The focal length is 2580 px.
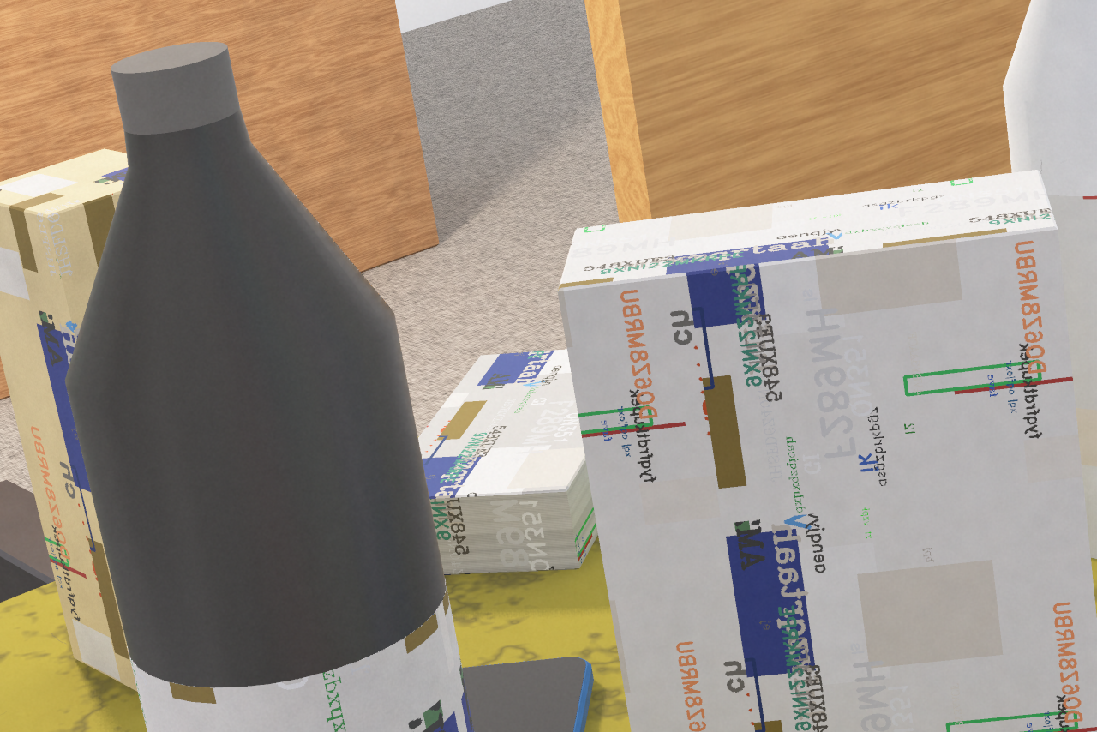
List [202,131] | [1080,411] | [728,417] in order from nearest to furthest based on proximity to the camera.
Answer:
[202,131]
[728,417]
[1080,411]

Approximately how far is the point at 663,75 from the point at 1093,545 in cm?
131.9

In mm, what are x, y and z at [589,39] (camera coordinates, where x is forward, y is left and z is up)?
(5860, -93, 743)

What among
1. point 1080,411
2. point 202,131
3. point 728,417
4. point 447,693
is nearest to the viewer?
point 202,131

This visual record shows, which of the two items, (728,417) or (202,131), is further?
(728,417)

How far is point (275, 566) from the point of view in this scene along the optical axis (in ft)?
2.140

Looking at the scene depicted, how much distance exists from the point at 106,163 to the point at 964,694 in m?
0.423

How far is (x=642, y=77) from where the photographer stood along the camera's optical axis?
7.460ft

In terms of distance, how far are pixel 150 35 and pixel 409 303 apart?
59.0 cm

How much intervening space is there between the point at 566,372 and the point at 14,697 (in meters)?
0.307

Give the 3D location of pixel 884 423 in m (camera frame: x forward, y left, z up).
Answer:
(0.768, -0.100, -0.017)

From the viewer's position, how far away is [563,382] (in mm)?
1202

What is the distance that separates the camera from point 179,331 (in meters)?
0.641

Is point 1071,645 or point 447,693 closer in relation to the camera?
point 447,693

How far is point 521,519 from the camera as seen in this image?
42.73 inches

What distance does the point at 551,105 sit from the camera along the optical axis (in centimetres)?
530.3

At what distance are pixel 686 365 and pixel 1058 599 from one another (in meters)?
0.135

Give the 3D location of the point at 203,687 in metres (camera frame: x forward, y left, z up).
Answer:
(0.667, 0.089, -0.083)

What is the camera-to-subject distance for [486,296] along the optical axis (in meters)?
4.138

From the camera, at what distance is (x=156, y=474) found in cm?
64.8

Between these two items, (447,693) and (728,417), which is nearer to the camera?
(447,693)

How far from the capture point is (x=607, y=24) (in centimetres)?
226.9

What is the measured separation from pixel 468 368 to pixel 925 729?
3025mm
